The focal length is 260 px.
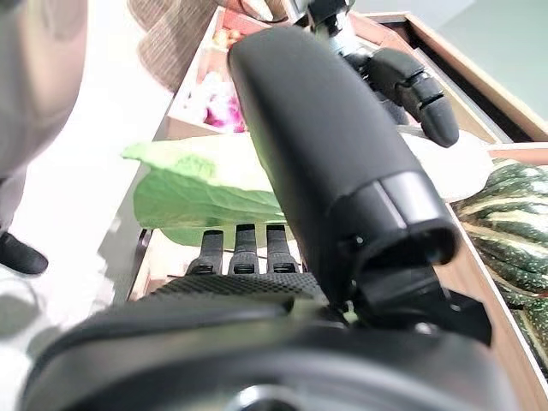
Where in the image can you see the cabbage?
(206,183)

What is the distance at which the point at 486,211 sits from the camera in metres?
0.375

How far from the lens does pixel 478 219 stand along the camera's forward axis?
14.92 inches

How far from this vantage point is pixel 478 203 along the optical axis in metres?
0.387
